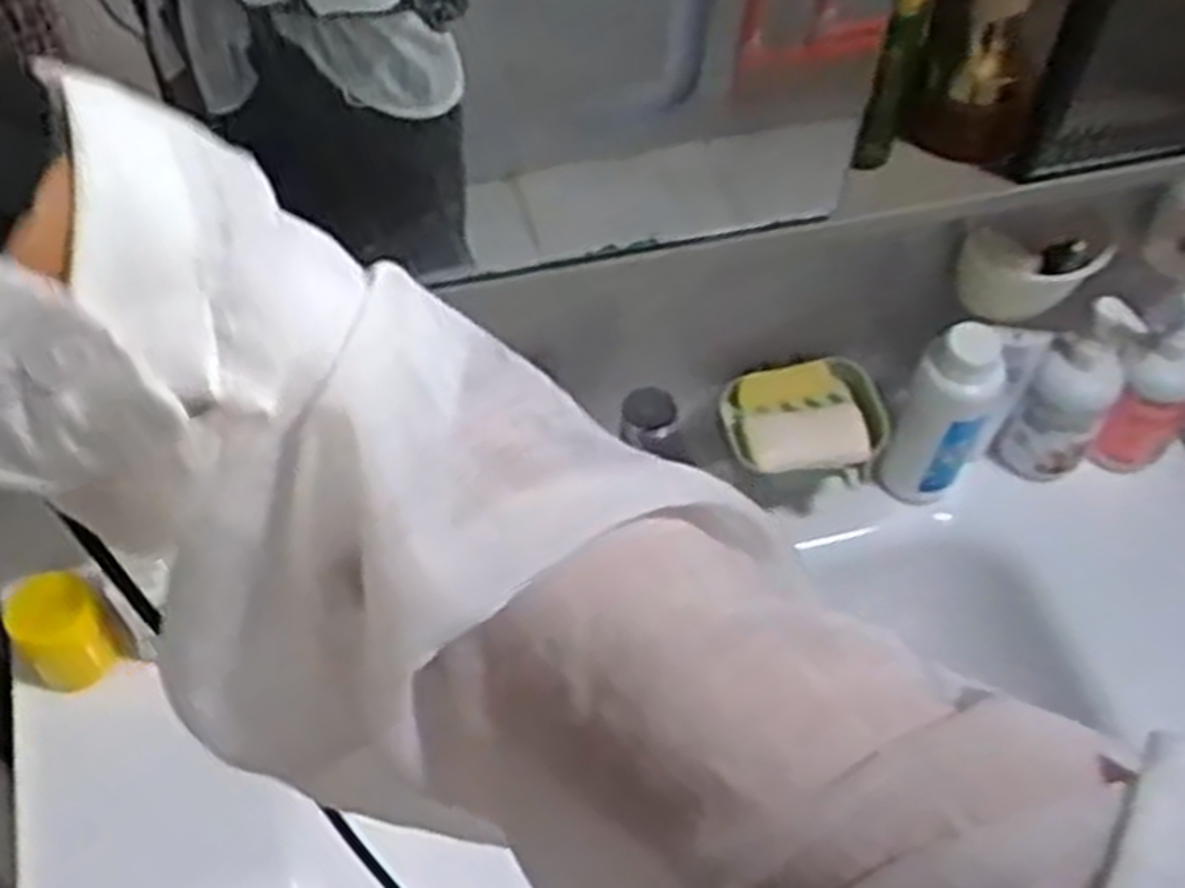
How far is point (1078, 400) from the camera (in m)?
1.033
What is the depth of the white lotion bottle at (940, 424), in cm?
103.7
